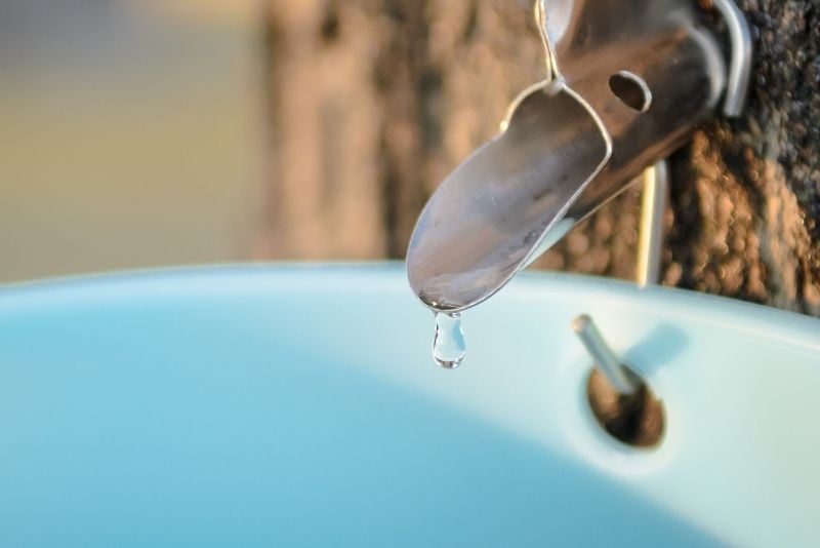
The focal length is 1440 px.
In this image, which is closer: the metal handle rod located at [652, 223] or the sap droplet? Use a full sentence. Of the sap droplet and the metal handle rod located at [652, 223], the one nearer the lens is the sap droplet.
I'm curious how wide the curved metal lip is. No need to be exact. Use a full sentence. The curved metal lip measures 0.02 metres across.
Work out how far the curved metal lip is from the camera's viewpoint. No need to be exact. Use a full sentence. The depth of the curved metal lip is 0.22 metres.
